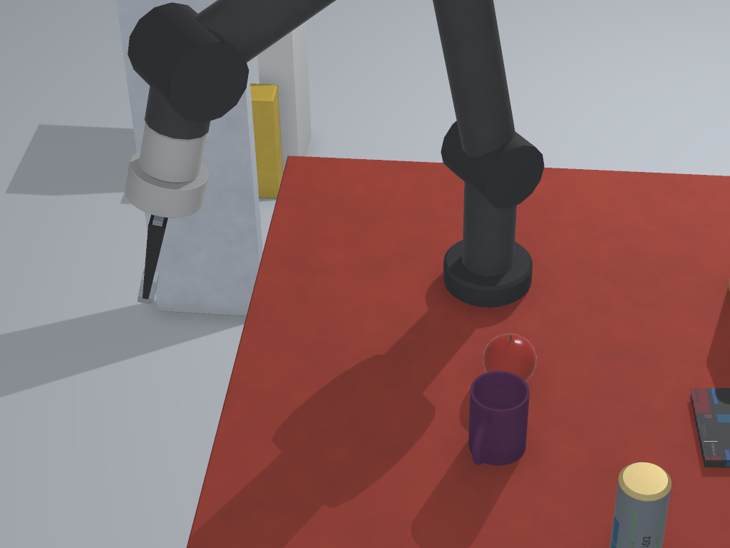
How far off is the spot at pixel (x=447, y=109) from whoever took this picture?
Approximately 3.47 metres.
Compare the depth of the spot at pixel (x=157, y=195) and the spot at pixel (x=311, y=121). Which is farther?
The spot at pixel (x=311, y=121).
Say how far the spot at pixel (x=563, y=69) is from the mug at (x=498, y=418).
Approximately 2.03 metres.
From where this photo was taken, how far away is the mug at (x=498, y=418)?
Approximately 1.69 metres.
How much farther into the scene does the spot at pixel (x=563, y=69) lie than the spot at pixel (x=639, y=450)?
Approximately 1.84 metres.
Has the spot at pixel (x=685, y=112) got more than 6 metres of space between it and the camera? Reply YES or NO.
NO.
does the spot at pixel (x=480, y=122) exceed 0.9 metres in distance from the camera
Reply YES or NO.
YES.
